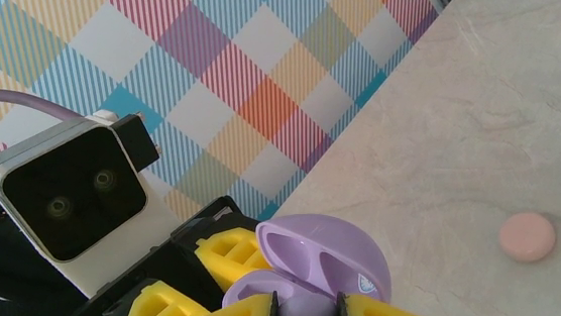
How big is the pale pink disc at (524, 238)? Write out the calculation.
Actual size: about 4.8 cm
Edges: (509, 255), (545, 218)
Apparent size = sqrt((545 - 509)^2 + (255 - 218)^2) = 52 px
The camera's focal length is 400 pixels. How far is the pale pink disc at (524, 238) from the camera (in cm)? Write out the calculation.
Depth = focal length * actual size / apparent size = 400 * 4.8 / 52 = 36.9 cm
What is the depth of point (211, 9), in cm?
64.6
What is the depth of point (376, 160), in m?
0.62
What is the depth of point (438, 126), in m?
0.57
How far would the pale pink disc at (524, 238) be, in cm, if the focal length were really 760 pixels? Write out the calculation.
Depth = focal length * actual size / apparent size = 760 * 4.8 / 52 = 70.2 cm
